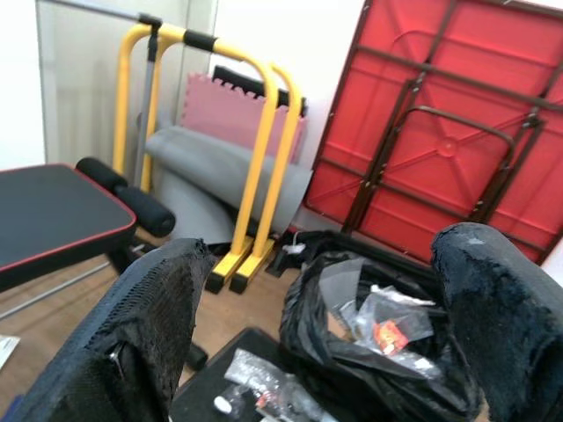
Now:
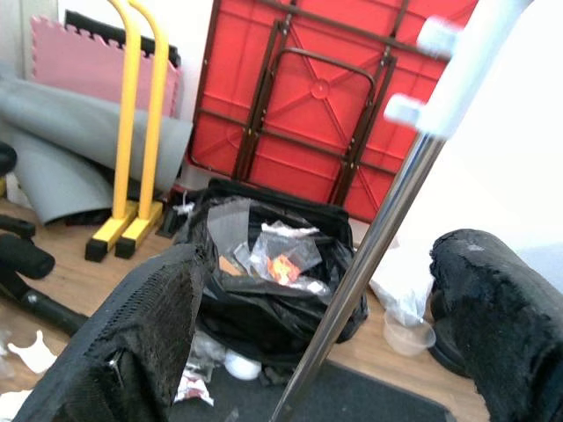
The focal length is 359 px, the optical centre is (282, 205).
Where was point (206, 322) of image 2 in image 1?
[307, 379]
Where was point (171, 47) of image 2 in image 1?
[301, 100]
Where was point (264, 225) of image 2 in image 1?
[374, 287]
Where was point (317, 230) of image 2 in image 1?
[431, 303]
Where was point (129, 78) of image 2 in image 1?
[263, 132]
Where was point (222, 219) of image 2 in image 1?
[333, 277]
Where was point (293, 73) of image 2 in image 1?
[419, 130]
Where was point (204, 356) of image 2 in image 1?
[301, 413]
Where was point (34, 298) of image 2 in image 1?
hidden
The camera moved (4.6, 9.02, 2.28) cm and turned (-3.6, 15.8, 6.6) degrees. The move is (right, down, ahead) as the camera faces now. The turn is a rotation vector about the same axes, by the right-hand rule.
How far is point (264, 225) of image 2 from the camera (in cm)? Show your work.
Match in image 1: (374, 287)
Lens distortion: small
Corrected for the turn = (374, 287) rotated by (3.6, -15.8, -6.6) degrees = (280, 256)
Shift in y = 256 - 225 = 31 px
Pixels from centre = 256 - 205 = 51 px
Depth = (focal length · move down - pixels from centre · move ahead) / shift = (359 · 9.02 - 51 · 2.28) / 31 = (3238.18 - 116.28) / 31 = 3121.9 / 31 = 100.7 cm
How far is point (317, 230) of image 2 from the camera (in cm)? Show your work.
Match in image 1: (431, 303)
Lens distortion: small
Corrected for the turn = (431, 303) rotated by (3.6, -15.8, -6.6) degrees = (331, 262)
Shift in y = 262 - 230 = 32 px
Pixels from centre = 262 - 205 = 57 px
Depth = (focal length · move down - pixels from centre · move ahead) / shift = (359 · 9.02 - 57 · 2.28) / 32 = (3238.18 - 129.96) / 32 = 3108.22 / 32 = 97.1 cm
